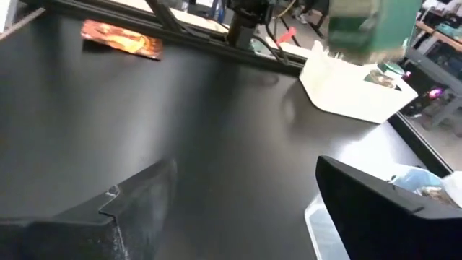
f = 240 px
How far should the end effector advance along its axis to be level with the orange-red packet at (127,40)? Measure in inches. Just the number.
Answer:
12.9
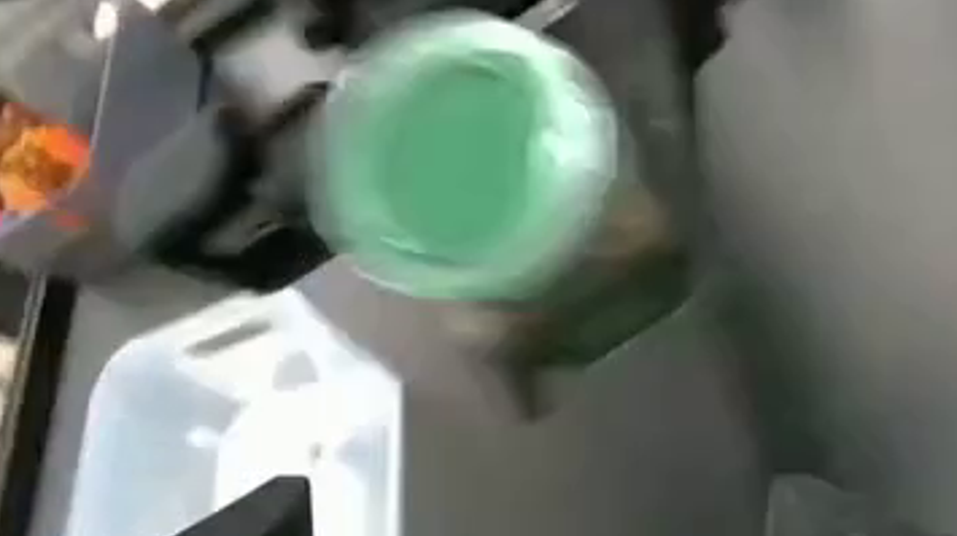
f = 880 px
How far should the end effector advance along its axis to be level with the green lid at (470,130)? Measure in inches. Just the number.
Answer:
1.6
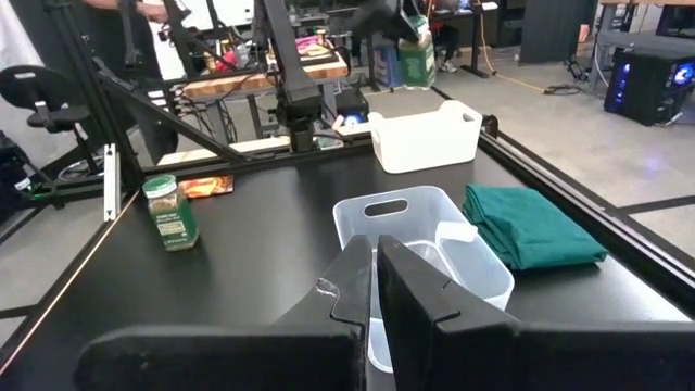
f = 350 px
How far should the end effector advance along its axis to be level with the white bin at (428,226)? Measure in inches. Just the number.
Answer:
13.8
